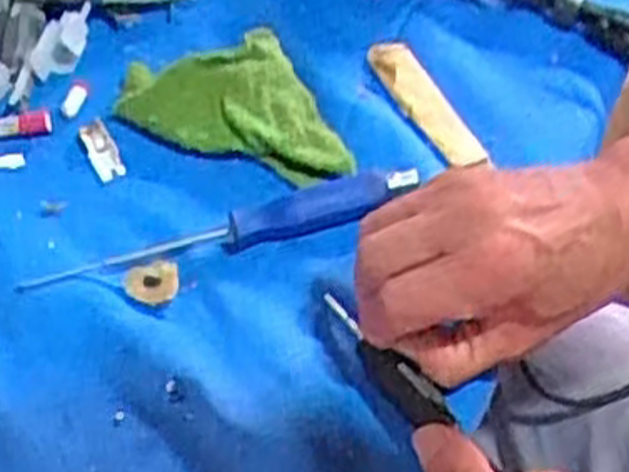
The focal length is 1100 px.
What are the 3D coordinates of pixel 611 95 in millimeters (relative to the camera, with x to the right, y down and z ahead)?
(149, -70, 568)

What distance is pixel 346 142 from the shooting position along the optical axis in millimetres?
536

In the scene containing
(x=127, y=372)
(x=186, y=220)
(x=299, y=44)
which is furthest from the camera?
(x=299, y=44)

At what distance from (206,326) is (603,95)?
9.26 inches

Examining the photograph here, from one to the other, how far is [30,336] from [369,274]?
0.159 meters

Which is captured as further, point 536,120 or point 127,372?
point 536,120

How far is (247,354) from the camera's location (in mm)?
473

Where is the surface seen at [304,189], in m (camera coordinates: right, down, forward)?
(-0.005, -0.022, 0.512)

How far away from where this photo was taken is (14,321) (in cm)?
48.8

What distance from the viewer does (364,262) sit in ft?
1.437

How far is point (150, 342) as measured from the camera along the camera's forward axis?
478mm

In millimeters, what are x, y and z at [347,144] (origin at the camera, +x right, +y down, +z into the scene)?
(16, -44, 535)

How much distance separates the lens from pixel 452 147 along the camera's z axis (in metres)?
0.548

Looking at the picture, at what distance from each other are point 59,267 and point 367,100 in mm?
177

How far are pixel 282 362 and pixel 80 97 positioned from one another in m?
0.195

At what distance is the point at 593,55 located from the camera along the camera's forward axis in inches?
22.56

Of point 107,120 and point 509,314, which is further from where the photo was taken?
point 107,120

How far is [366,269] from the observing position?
1.434 ft

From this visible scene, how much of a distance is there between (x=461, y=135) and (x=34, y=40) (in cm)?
23.9

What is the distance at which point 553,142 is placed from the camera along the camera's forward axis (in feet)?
1.791

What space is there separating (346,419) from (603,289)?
0.116 metres

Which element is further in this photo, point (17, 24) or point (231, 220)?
point (17, 24)

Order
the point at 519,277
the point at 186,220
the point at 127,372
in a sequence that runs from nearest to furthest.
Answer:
the point at 519,277, the point at 127,372, the point at 186,220
